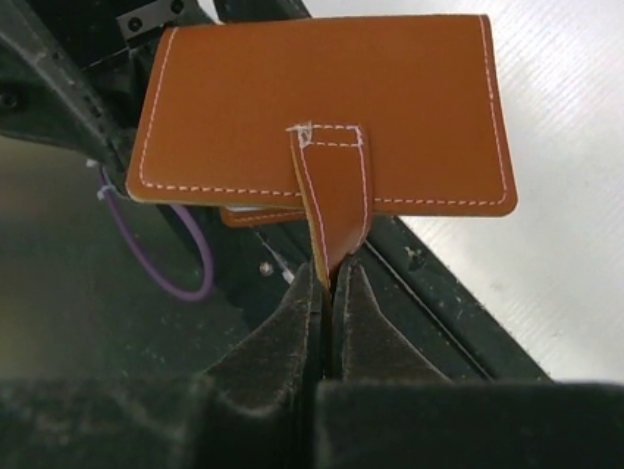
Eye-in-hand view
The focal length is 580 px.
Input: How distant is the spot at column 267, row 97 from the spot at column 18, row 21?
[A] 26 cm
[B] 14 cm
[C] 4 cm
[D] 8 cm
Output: [D] 8 cm
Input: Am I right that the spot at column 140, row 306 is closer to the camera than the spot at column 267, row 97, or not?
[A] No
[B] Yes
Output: [A] No
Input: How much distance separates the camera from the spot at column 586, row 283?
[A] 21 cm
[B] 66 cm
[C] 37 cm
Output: [C] 37 cm
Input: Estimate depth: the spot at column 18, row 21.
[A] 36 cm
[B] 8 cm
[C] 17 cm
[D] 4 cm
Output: [C] 17 cm
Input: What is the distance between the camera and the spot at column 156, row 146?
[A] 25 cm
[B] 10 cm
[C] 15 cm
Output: [C] 15 cm
